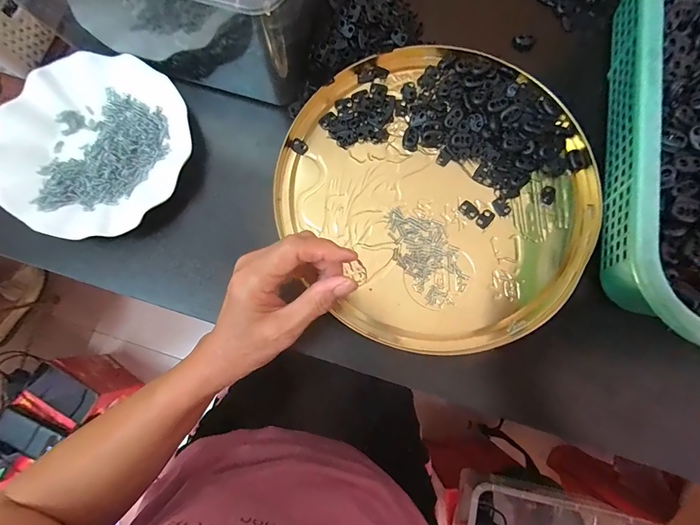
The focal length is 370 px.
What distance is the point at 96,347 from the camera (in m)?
1.110

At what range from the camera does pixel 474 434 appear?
1008 millimetres

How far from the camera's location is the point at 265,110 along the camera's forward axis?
38.9 cm

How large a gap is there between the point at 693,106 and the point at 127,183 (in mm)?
486

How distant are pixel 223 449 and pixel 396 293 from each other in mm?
267

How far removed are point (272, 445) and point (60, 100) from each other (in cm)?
42.5

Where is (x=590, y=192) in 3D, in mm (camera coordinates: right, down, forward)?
(230, -67, 357)

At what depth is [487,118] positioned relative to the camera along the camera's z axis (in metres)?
0.357

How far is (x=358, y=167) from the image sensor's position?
0.366 meters

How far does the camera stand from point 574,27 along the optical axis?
0.398 meters

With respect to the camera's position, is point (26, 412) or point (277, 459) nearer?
point (277, 459)

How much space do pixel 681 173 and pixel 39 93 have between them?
1.875ft

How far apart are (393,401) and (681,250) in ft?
1.206

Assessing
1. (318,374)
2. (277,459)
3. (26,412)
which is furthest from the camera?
(26,412)

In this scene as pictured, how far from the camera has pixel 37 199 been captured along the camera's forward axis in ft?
1.140

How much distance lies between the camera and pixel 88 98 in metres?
0.382

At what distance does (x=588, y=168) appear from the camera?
36.2 centimetres

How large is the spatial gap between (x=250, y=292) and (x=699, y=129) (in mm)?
354

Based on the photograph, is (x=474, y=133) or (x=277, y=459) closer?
(x=474, y=133)

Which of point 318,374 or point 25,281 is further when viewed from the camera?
point 25,281

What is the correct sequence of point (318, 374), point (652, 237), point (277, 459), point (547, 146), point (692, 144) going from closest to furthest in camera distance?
point (652, 237), point (692, 144), point (547, 146), point (277, 459), point (318, 374)

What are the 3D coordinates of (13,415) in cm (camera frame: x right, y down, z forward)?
(-80.6, 36.7, 90.0)

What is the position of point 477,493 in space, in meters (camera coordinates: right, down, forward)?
(0.187, 0.339, 0.548)
